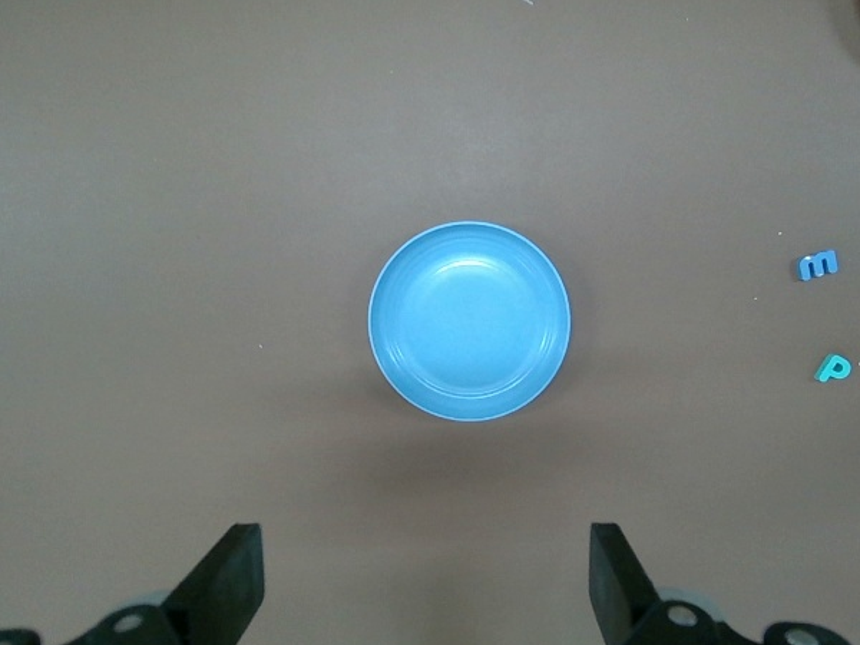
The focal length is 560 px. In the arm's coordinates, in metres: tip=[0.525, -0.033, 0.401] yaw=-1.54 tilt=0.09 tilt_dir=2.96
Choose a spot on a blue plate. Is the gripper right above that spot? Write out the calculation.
Blue plate: pixel (469, 308)
Spot straight below the gripper: (460, 319)
Offset right in the image ≈ 0.009 m
Offset up in the image ≈ 0.011 m
Image right, in the arm's axes = (cos(yaw), sin(yaw)) = (cos(-1.54), sin(-1.54)) = (0.031, -1.000)
Image up, in the arm's axes = (-sin(yaw), cos(yaw)) = (1.000, 0.031)
Move = offset right · image right + offset up · image up = 0.009 · (0.031, -1.000) + 0.011 · (1.000, 0.031) = (0.011, -0.009) m
New position = tip + move = (0.525, -0.033) + (0.011, -0.009) = (0.536, -0.042) m
Length of the move = √(0.011² + (-0.009)²) = 0.014 m
Lined up (within 0.02 m)? 0.014 < 0.02, so yes
